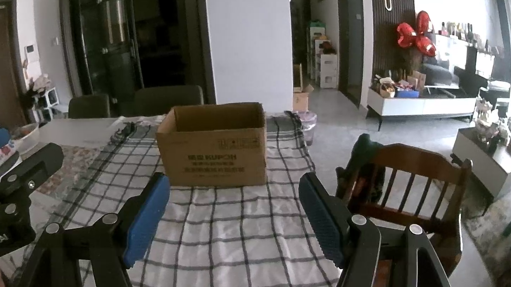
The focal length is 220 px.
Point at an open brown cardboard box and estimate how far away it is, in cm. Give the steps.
Location: (215, 145)
Edge pixels: (158, 149), (265, 143)
Apparent span = √((265 − 158)² + (149 − 143)²) = 107 px
Physical span ≈ 22.8 cm
Depth = focal length × physical span ÷ apparent span = 220 × 22.8 ÷ 107 = 46.9 cm
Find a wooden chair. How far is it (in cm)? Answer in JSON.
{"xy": [407, 190], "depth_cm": 40.8}
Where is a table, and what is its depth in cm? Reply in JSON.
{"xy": [231, 242], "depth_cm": 33.7}
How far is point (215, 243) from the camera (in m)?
0.338
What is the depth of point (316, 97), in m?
3.095
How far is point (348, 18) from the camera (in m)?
2.827
